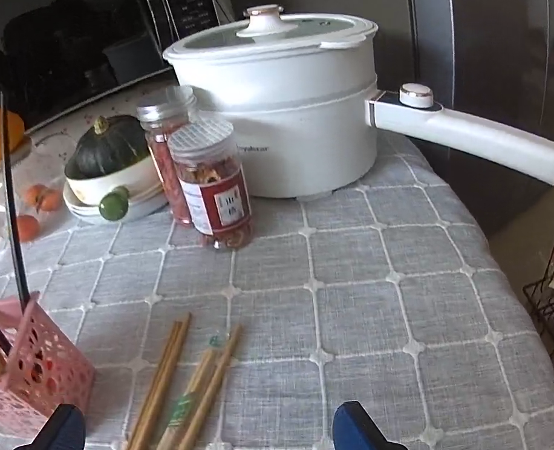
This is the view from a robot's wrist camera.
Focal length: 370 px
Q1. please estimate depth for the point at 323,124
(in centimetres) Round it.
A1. Around 35 cm.

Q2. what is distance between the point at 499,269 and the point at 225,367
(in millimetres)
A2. Best guess: 263 mm.

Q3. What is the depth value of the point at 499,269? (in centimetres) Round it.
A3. Roughly 30 cm from the viewpoint.

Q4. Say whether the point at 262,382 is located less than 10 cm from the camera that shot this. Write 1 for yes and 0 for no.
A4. 0

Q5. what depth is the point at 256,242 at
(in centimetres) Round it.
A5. Around 37 cm.

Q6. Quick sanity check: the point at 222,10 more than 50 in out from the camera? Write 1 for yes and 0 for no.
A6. 0

